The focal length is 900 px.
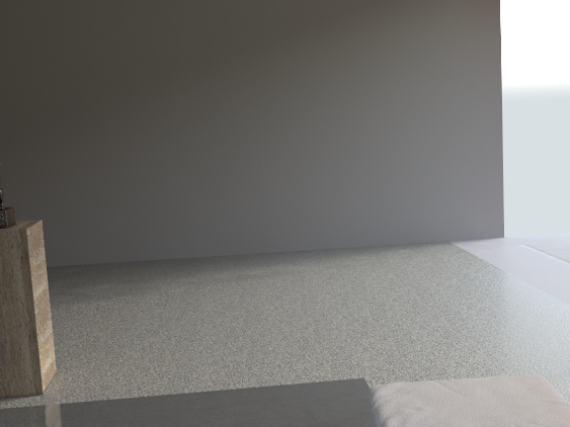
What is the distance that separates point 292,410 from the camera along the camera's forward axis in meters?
3.38

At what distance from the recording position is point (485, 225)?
24.5 feet

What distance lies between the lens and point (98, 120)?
7.14m

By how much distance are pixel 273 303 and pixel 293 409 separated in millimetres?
1979

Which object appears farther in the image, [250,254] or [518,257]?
[250,254]

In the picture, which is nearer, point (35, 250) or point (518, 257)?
point (35, 250)

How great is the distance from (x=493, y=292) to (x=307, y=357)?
1.66 meters

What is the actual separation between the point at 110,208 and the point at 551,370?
4.39m

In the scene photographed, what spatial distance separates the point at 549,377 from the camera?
141 inches

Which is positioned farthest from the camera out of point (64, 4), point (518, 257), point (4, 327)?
point (64, 4)

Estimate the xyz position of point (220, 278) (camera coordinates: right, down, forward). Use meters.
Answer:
(-0.45, 0.46, 6.27)

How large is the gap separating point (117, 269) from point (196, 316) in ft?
6.39

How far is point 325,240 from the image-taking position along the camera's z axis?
7.38 m

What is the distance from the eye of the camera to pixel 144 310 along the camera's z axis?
5.37m

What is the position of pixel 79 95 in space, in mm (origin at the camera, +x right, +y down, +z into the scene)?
(-1581, -907, 7110)

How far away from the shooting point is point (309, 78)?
723 cm

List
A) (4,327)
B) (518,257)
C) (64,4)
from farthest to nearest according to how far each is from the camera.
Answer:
(64,4) → (518,257) → (4,327)

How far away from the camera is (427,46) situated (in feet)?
23.9

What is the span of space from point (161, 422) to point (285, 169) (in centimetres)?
413

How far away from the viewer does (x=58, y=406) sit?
3.61 metres

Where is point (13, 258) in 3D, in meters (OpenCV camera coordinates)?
(-1.10, 0.18, 3.72)

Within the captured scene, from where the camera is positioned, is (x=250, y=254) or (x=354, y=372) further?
(x=250, y=254)

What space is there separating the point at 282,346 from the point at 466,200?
354cm
